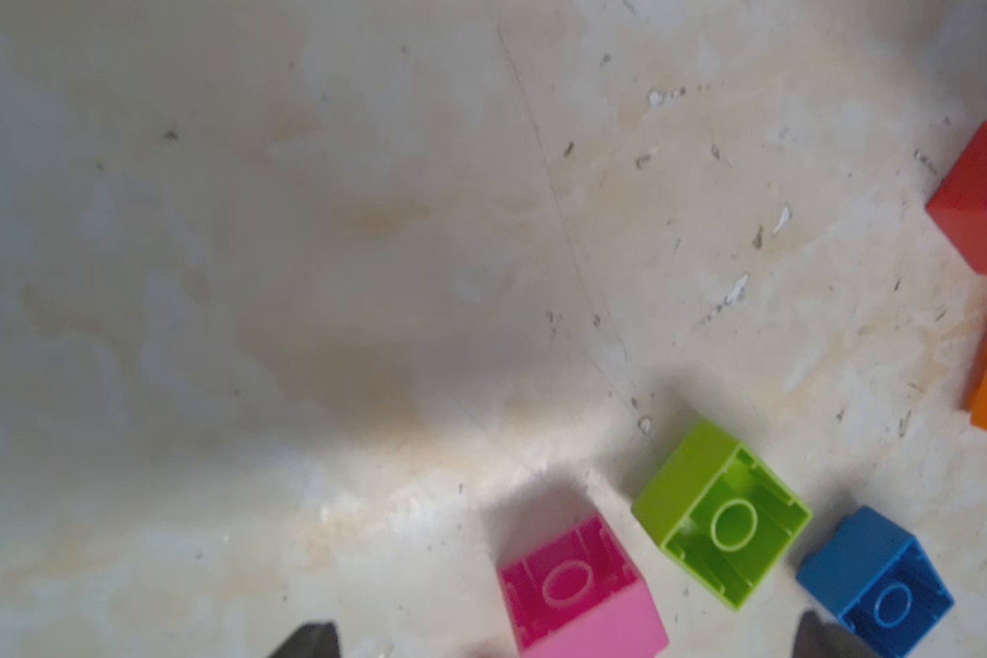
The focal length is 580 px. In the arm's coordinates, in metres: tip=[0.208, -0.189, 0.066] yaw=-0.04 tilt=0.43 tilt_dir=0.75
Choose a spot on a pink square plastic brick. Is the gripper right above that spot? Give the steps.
Pink square plastic brick: at (589, 629)
Spot straight below the gripper: (489, 493)
Error right in the picture ~ 0.017 m
Error up in the picture ~ -0.020 m
Picture right, in the arm's axes = (cos(yaw), sin(yaw)) = (cos(-0.04), sin(-0.04)) = (0.999, -0.040)
Picture up, in the arm's axes = (-sin(yaw), cos(yaw)) = (0.040, 0.999)
Move = error right * picture right + error up * picture up = 0.017 * (0.999, -0.040) + (-0.020) * (0.040, 0.999) = (0.016, -0.021) m
Target = tip + move = (0.208, -0.189) + (0.016, -0.021) = (0.224, -0.210) m
Length of the move = sqrt(0.016**2 + (-0.021)**2) = 0.026 m
Lined up (within 0.02 m)? 0.026 >= 0.02, so no
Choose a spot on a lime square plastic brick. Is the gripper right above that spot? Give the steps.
Lime square plastic brick: at (720, 514)
Spot straight below the gripper: (489, 493)
Error right in the picture ~ 0.058 m
Error up in the picture ~ -0.008 m
Picture right, in the arm's axes = (cos(yaw), sin(yaw)) = (cos(-0.04), sin(-0.04)) = (0.999, -0.040)
Picture up, in the arm's axes = (-sin(yaw), cos(yaw)) = (0.040, 0.999)
Move = error right * picture right + error up * picture up = 0.058 * (0.999, -0.040) + (-0.008) * (0.040, 0.999) = (0.058, -0.010) m
Target = tip + move = (0.208, -0.189) + (0.058, -0.010) = (0.266, -0.199) m
Length of the move = sqrt(0.058**2 + (-0.010)**2) = 0.059 m
Lined up (within 0.02 m)? 0.059 >= 0.02, so no
